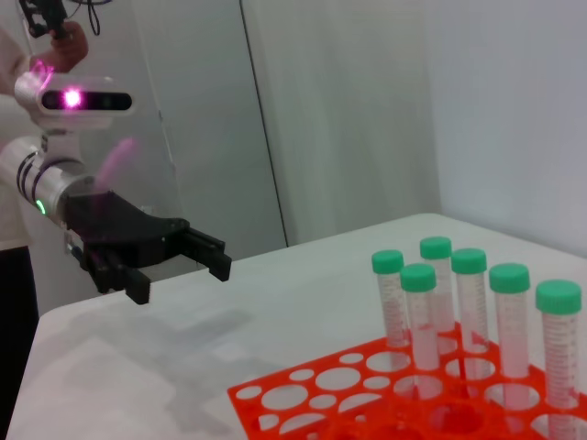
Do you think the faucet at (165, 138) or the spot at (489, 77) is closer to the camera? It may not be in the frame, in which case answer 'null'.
null
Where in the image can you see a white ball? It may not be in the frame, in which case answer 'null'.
null
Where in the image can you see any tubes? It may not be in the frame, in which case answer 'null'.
(470, 285)
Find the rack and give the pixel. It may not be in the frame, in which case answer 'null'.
(293, 397)
